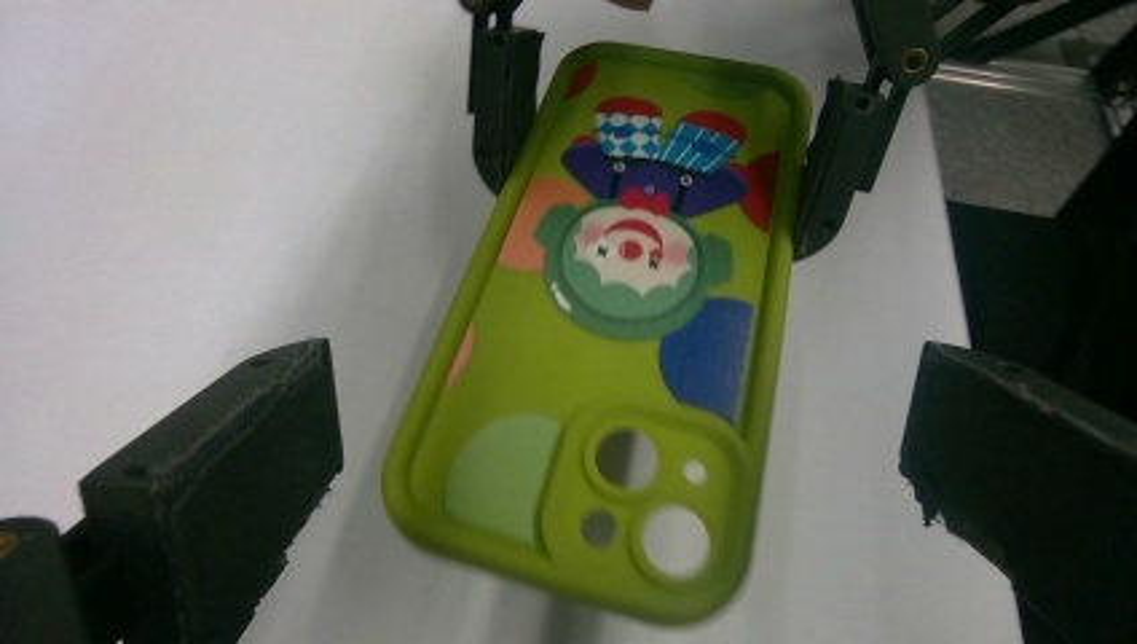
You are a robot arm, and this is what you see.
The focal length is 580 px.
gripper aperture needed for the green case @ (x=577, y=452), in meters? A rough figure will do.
My estimate is 0.08 m.
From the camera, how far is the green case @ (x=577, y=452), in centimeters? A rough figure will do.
12 cm from the camera.
